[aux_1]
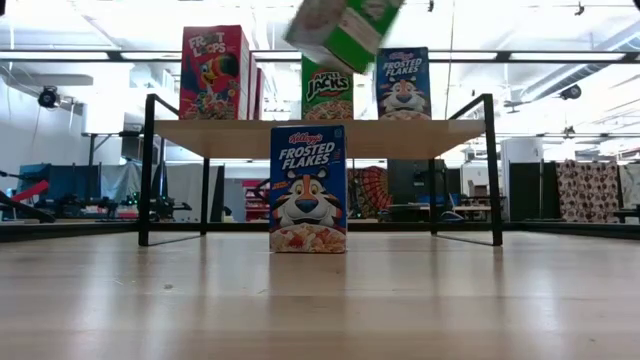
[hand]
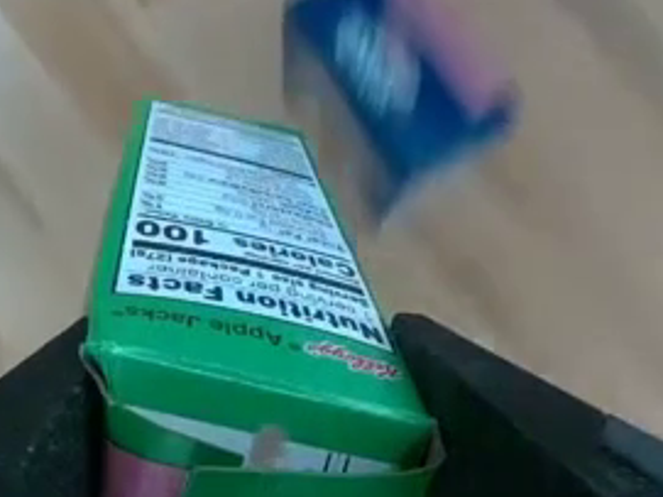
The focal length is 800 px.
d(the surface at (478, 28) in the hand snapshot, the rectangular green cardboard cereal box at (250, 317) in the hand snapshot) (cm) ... 31.3
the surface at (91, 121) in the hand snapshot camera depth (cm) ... 37.1
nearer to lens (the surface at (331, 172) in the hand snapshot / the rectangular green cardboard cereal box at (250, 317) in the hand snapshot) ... rectangular green cardboard cereal box at (250, 317) in the hand snapshot
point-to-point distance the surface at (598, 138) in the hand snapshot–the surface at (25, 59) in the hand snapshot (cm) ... 26.8
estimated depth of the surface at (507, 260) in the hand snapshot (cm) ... 36.7
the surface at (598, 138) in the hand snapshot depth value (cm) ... 37.5
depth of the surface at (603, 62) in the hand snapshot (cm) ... 37.9
